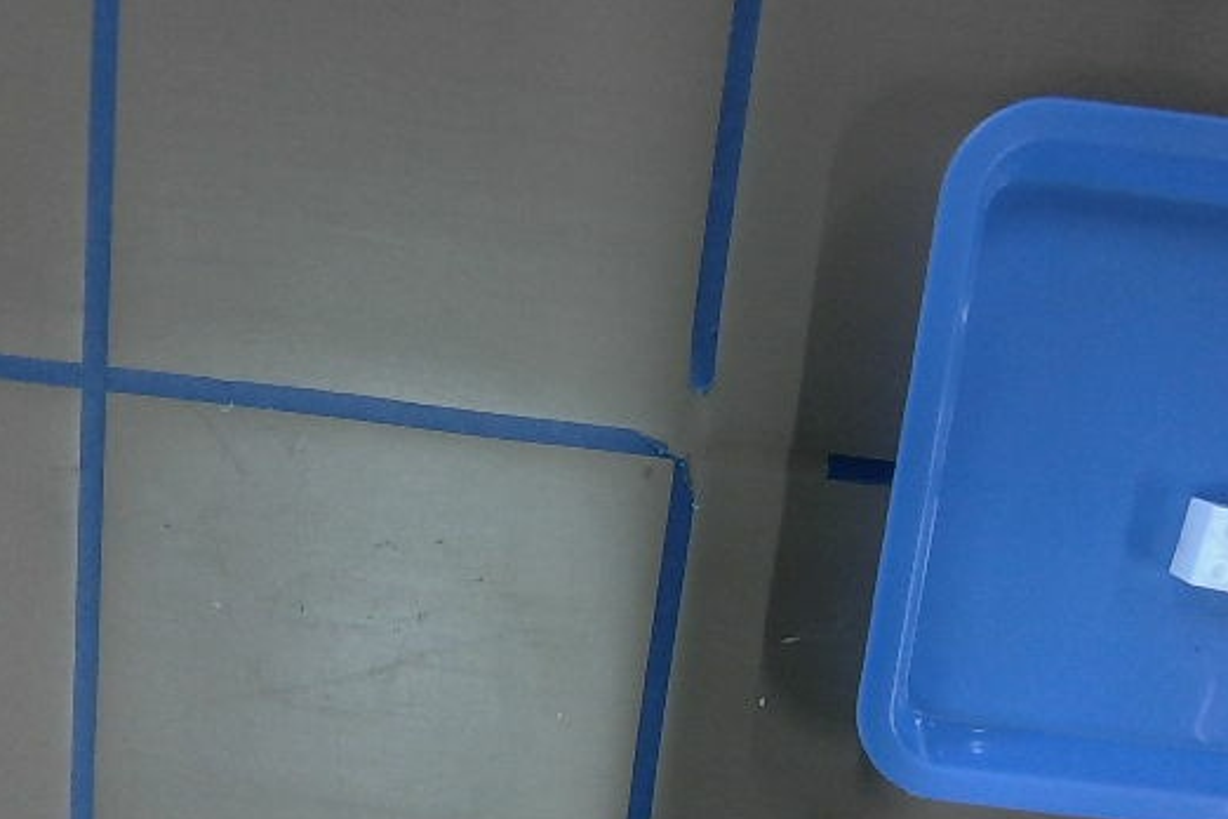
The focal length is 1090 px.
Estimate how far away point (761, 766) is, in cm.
46.5
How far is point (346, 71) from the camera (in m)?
0.42
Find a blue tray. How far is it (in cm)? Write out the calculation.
Position in the image: (1151, 330)
Opposite edges: (1115, 817), (1195, 115)
Size in pixels = √((1195 − 1115)² + (817 − 115)²) = 707 px
Physical size ≈ 26.7 cm
Distance from the camera = focal length × physical size ÷ size in pixels = 1090 × 26.7 ÷ 707 = 41.2 cm
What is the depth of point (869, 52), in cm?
41.0
